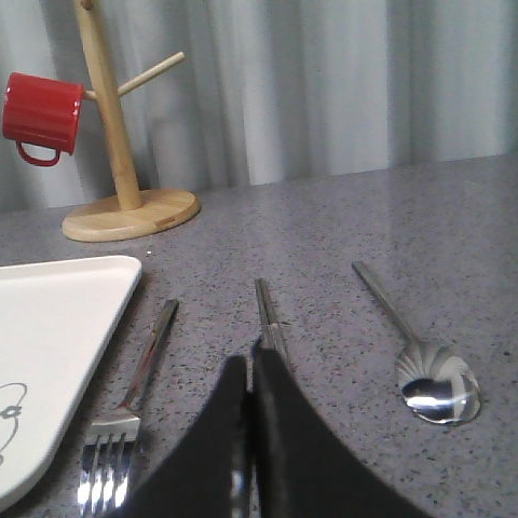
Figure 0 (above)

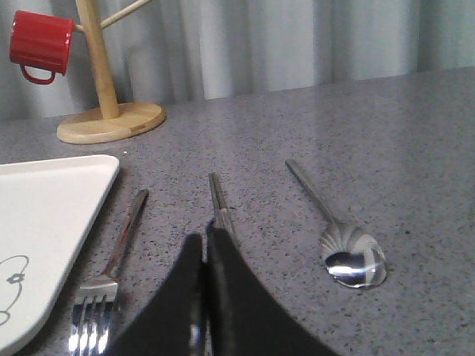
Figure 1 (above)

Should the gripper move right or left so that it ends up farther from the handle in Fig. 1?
right
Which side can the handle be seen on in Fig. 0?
left
